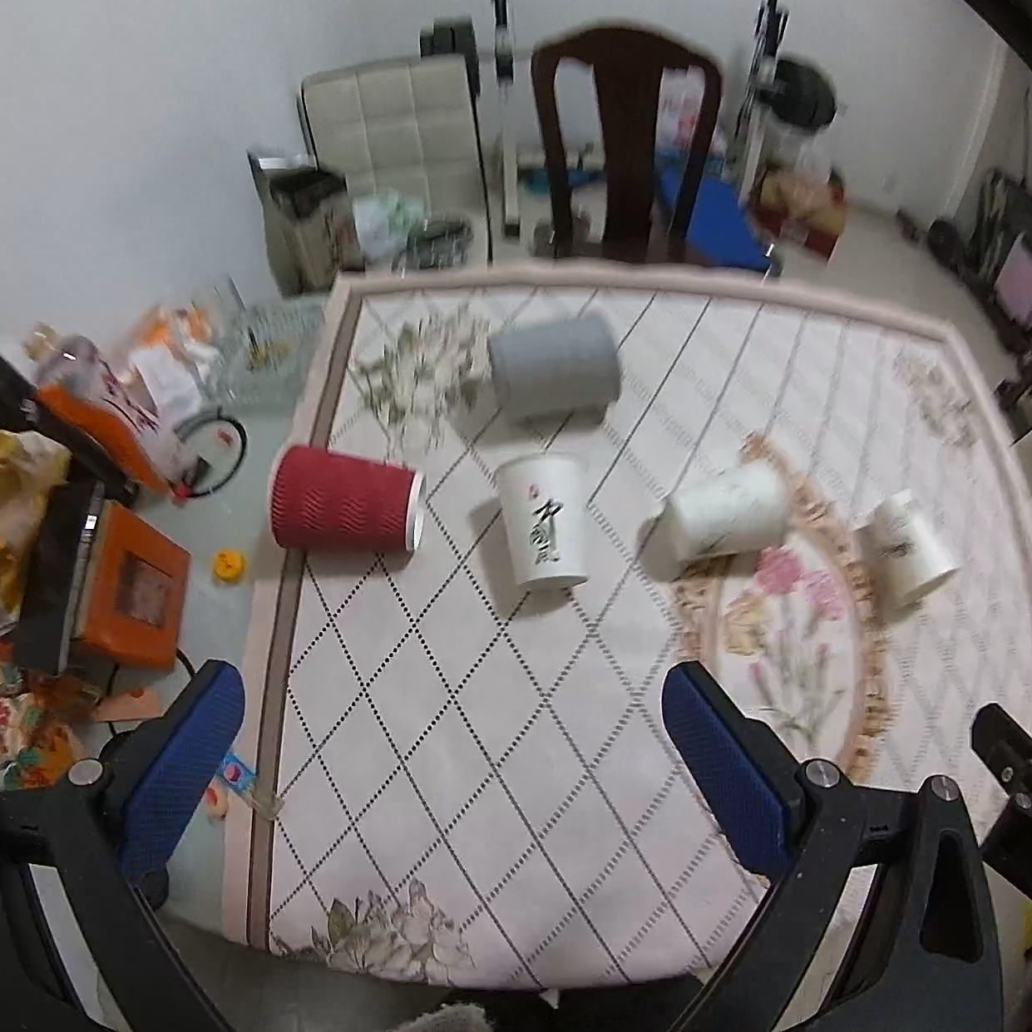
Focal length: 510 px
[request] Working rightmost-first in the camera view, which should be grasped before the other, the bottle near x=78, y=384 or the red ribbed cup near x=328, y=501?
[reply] the red ribbed cup
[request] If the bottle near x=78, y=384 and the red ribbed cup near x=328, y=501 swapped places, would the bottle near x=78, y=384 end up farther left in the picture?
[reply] no
